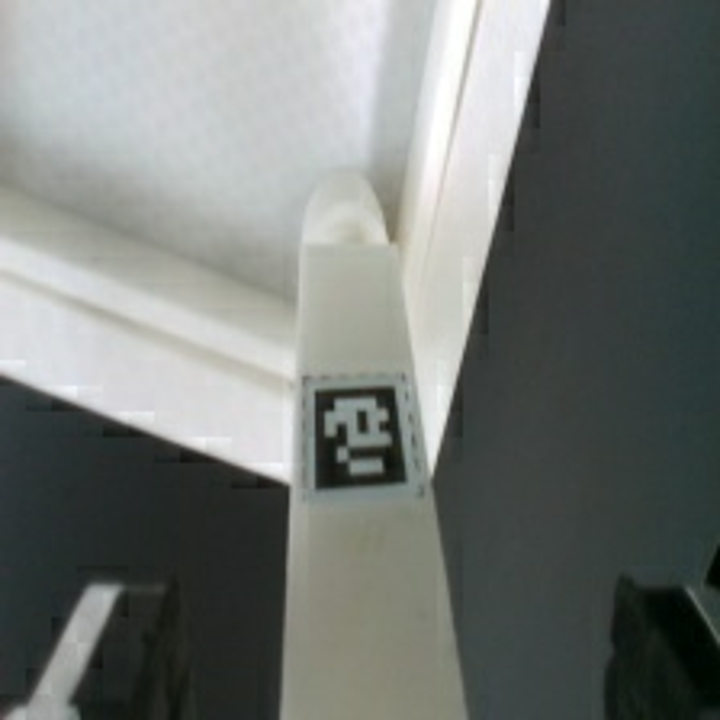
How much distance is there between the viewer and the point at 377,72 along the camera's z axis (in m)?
0.185

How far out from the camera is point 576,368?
0.754ft

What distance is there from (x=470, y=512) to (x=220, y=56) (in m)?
0.158

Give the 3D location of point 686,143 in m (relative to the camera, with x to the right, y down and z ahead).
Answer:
(0.131, -0.049, 0.208)

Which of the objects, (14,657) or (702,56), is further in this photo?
(14,657)

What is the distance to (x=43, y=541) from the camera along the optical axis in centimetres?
22.6

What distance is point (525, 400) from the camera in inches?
9.11

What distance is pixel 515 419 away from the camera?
233 millimetres

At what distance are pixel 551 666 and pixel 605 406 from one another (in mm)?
90

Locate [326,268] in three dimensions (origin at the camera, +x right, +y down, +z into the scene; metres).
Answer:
(-0.012, -0.015, 0.153)

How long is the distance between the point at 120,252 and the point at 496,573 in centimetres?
18.8

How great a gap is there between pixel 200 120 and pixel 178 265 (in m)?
0.032

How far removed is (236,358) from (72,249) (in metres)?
0.058

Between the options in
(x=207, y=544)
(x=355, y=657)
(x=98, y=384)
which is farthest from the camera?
(x=207, y=544)

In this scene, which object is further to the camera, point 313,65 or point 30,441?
point 30,441

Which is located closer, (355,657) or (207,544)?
(355,657)

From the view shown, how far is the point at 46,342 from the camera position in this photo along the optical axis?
17.4 cm

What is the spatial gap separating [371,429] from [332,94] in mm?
93

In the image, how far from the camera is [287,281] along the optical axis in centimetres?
20.2

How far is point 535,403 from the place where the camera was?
232 millimetres

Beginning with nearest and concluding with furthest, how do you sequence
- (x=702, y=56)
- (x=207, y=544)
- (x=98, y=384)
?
(x=98, y=384)
(x=702, y=56)
(x=207, y=544)

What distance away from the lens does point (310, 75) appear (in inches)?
7.23

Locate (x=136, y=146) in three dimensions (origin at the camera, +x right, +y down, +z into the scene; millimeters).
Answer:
(-83, -42, 185)
